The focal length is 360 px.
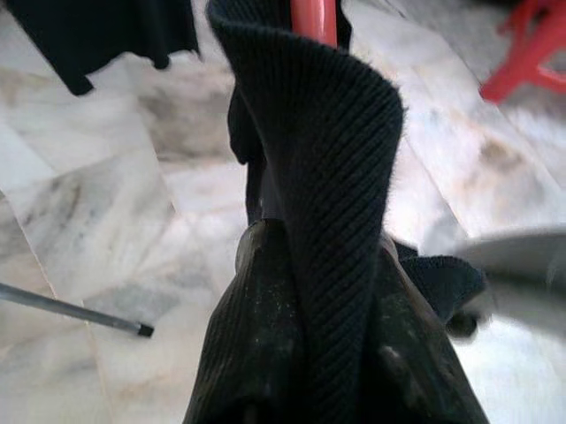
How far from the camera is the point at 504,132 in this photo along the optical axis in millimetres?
1000

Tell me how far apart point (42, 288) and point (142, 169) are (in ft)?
1.129

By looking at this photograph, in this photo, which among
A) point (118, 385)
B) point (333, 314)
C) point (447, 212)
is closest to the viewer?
point (333, 314)

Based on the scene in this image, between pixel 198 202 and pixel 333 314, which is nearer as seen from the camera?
pixel 333 314

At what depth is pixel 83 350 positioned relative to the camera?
726 millimetres

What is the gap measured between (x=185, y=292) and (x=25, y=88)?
0.721 meters

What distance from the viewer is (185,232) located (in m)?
0.830

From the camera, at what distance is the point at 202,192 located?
87.0cm

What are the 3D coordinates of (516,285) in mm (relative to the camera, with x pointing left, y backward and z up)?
(-206, -314, -66)

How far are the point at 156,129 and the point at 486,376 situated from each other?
0.978 m

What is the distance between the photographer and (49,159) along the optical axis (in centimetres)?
88.4

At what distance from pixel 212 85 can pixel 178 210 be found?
1.251 feet

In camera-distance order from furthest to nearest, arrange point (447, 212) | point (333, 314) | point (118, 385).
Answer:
point (447, 212), point (118, 385), point (333, 314)

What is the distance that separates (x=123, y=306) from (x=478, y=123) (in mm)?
1037

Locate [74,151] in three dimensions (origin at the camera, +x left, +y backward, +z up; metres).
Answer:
(0.531, -0.894, 0.151)

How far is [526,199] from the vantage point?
0.920 metres

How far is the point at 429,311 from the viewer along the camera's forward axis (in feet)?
0.199

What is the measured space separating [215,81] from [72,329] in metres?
0.708

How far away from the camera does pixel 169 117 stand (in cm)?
94.3

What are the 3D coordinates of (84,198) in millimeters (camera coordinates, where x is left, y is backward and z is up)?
(482, -852, 31)

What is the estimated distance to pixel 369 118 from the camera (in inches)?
2.14
